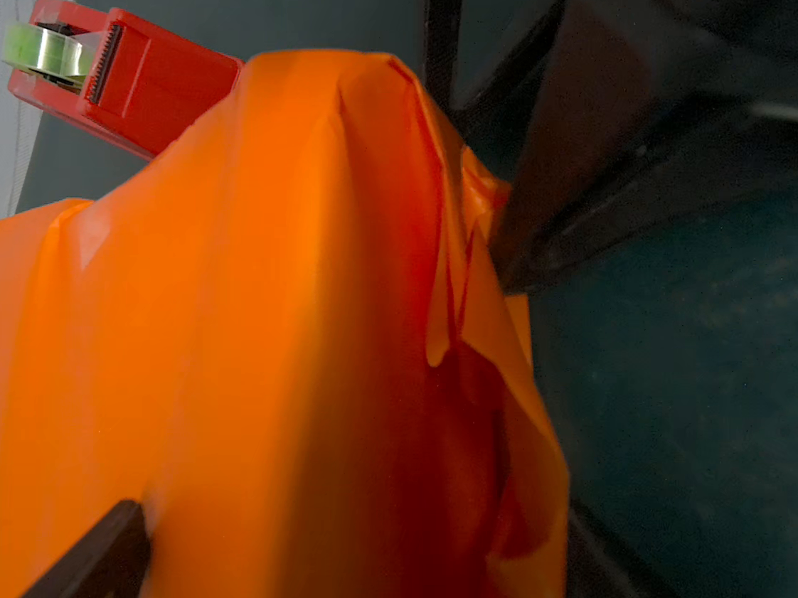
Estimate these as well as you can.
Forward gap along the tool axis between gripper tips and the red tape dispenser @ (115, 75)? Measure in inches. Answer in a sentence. In the gripper's forward direction, the gap from the tips to the red tape dispenser @ (115, 75) measures 5.8 in.
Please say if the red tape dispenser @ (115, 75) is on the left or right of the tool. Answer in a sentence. To bring the tool in line with the red tape dispenser @ (115, 75), nudge it left.
